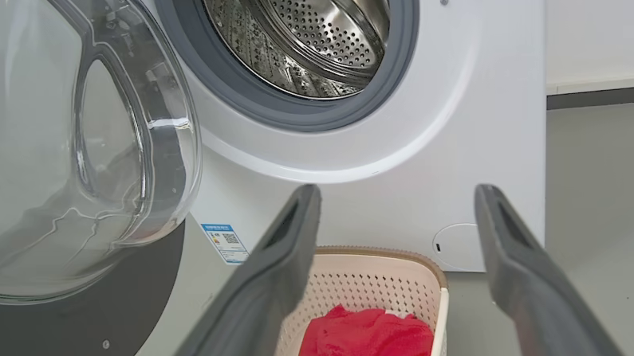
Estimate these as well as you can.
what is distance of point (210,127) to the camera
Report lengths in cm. 64.7 cm
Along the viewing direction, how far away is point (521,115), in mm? 433 mm
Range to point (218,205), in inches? 29.1 in
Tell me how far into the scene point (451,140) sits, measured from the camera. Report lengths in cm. 48.7 cm
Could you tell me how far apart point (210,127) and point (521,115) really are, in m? 0.455 m
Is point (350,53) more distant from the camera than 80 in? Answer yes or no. No
